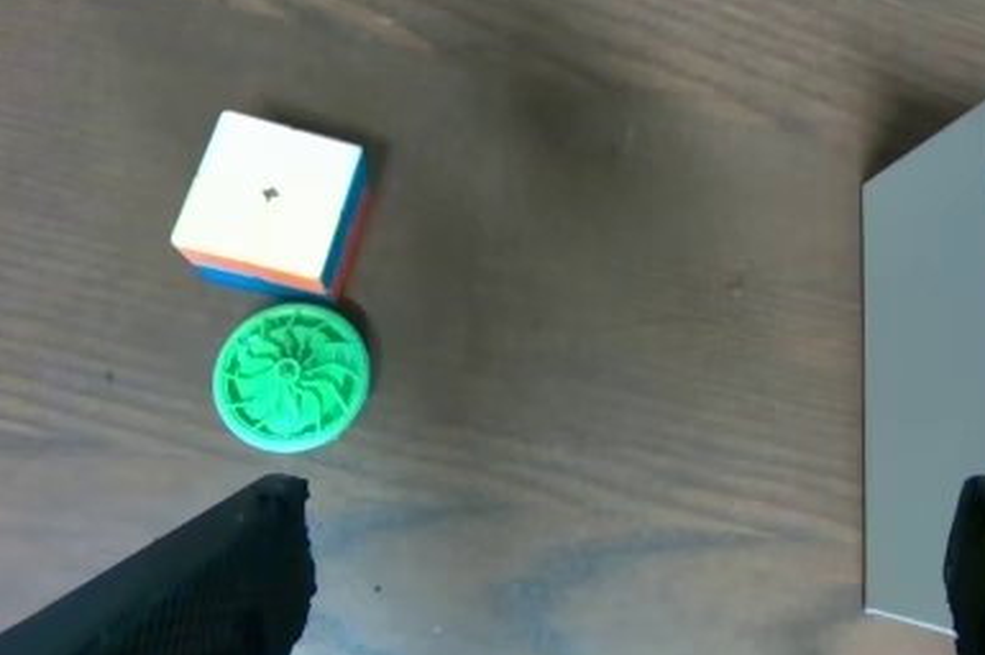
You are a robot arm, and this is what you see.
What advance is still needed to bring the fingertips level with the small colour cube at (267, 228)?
17.7 cm more.

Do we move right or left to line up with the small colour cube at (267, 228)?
Confirmed: left.

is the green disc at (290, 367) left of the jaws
yes

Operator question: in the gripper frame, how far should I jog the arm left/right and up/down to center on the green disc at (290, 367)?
To center the green disc at (290, 367) on the tool axis, the gripper moves 11.4 cm to the left and 9.8 cm down.

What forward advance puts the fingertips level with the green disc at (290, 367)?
Something like 16.6 cm.

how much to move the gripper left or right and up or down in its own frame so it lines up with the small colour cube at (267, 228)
Shift 11.7 cm to the left and 5.0 cm down.

